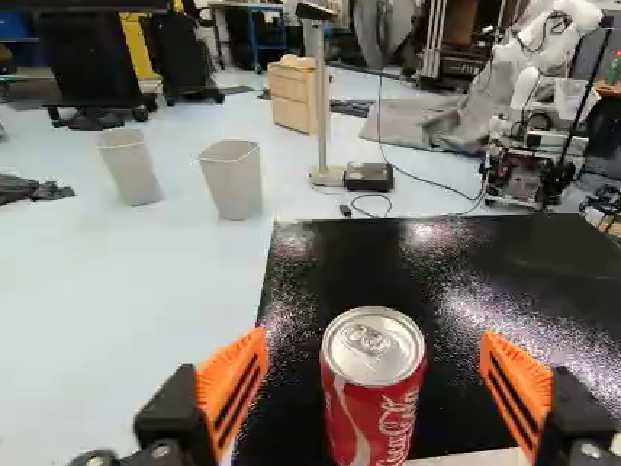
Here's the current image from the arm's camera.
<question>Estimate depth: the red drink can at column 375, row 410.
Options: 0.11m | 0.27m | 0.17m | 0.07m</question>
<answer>0.17m</answer>
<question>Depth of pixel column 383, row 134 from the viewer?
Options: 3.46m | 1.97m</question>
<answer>3.46m</answer>
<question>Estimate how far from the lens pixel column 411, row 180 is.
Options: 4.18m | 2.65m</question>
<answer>2.65m</answer>
